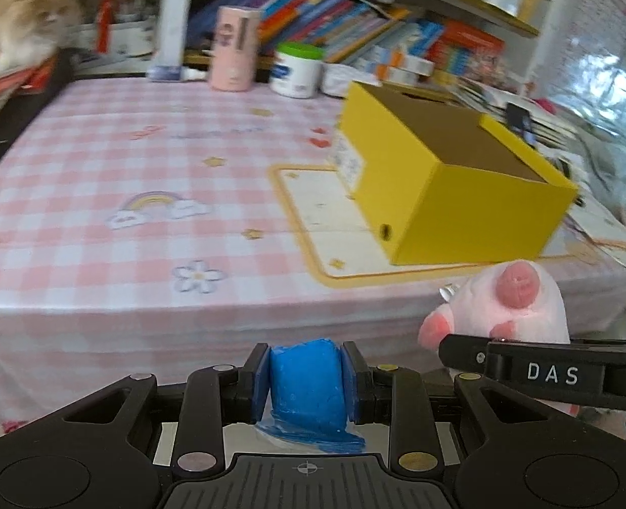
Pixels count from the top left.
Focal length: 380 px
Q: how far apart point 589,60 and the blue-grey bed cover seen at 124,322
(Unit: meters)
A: No blue-grey bed cover visible
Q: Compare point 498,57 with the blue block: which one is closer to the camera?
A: The blue block
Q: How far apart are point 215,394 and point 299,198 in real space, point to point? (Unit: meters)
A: About 0.358 m
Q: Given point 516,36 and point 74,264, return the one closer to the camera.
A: Point 74,264
